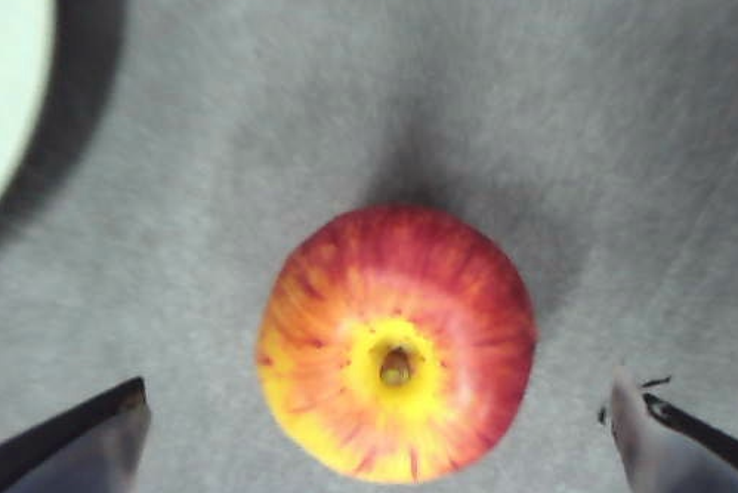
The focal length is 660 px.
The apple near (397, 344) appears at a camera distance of 16 centimetres.
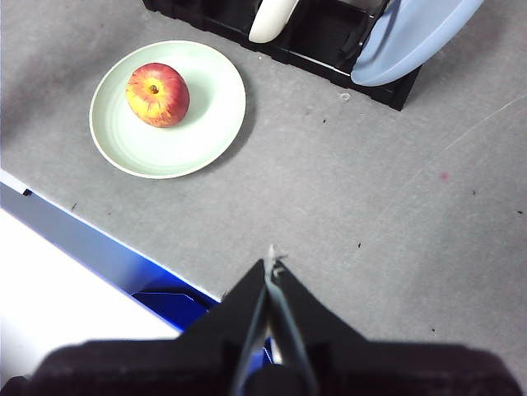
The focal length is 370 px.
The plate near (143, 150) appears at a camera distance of 47 centimetres.
